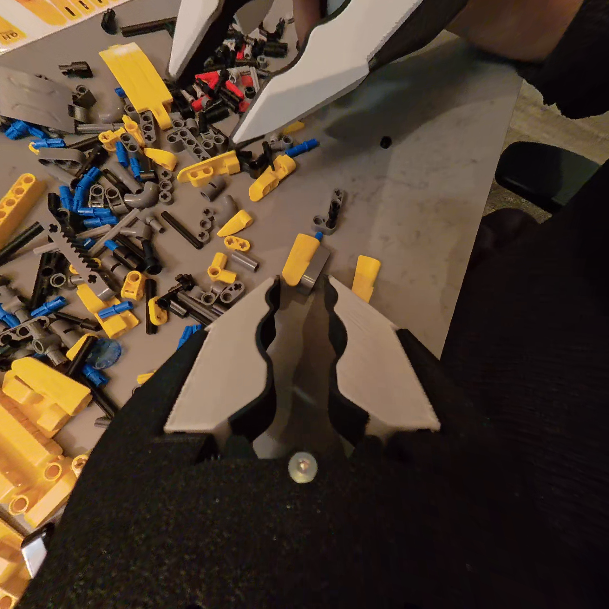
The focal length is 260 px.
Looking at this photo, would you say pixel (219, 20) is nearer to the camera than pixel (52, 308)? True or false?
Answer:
True
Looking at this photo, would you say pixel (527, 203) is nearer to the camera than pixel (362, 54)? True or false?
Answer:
False
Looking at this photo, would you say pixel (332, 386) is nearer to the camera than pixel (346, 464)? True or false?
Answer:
False
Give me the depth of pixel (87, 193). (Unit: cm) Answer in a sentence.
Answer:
I'd estimate 15.2 centimeters.
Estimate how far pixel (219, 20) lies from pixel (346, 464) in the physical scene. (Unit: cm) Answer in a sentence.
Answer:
That's roughly 15.1 centimeters.
